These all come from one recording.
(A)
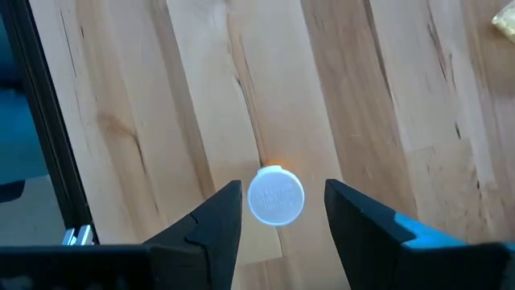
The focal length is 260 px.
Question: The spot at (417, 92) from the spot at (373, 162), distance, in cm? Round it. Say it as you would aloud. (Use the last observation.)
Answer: Five centimetres

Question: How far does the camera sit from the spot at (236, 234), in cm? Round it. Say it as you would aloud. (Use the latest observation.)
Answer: Nine centimetres

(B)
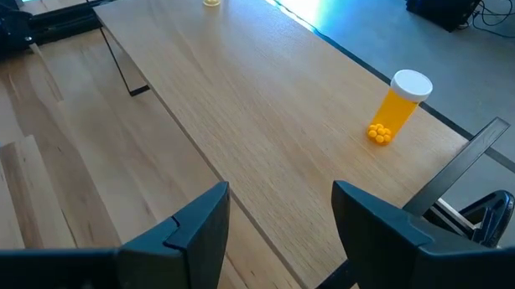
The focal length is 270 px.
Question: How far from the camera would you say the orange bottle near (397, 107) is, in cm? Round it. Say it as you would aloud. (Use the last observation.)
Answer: Twenty centimetres

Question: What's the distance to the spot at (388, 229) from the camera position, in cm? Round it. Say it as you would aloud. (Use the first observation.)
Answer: Six centimetres

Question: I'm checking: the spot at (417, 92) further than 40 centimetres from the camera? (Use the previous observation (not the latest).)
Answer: No

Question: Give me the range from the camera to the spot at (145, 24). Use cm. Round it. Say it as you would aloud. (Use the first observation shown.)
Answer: Eighteen centimetres

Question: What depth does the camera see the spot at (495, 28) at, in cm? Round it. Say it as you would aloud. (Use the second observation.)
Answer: Two hundred nineteen centimetres

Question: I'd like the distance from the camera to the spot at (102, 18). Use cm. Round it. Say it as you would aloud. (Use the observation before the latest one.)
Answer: Eighteen centimetres

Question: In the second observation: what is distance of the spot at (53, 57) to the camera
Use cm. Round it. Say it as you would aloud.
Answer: Fifty centimetres

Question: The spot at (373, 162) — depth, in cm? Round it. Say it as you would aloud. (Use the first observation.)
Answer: Eighteen centimetres

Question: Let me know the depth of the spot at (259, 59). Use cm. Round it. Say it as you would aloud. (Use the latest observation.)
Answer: Twenty-nine centimetres

